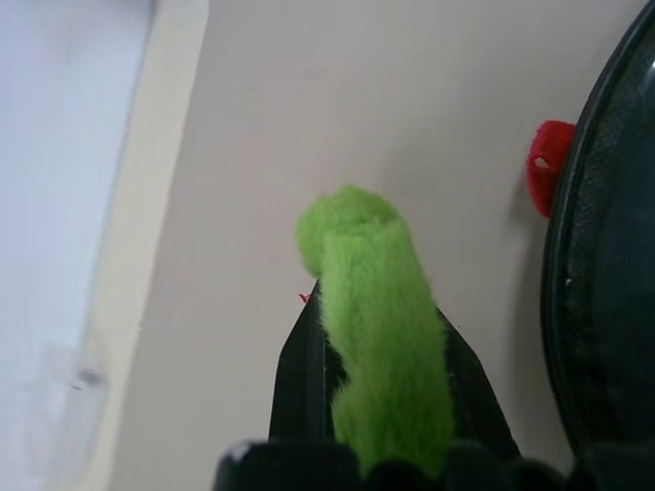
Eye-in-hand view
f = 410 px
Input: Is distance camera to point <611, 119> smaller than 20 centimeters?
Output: yes
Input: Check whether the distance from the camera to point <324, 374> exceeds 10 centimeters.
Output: no
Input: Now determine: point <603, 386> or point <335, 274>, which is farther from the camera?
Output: point <603, 386>
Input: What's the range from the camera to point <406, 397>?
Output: 6.1 centimeters
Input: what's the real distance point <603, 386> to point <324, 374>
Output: 7.3 centimeters
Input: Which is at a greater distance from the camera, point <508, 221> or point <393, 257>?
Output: point <508, 221>
